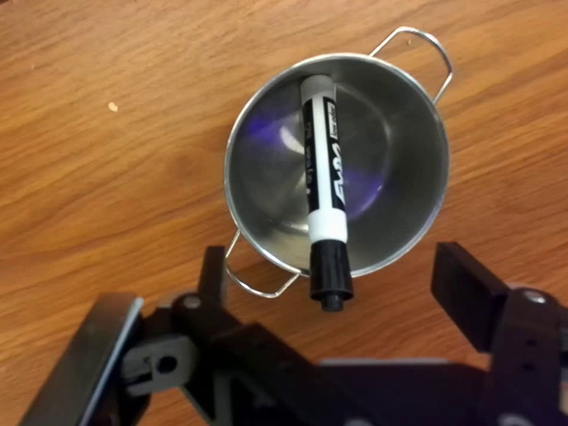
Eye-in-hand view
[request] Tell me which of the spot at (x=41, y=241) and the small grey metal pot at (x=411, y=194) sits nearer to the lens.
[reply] small grey metal pot at (x=411, y=194)
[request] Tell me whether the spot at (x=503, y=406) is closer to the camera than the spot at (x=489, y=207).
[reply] yes
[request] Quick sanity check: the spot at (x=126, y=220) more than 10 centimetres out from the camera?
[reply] yes
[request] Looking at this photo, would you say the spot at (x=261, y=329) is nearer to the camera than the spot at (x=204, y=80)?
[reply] yes
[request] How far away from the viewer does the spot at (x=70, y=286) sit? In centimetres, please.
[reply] 27.1
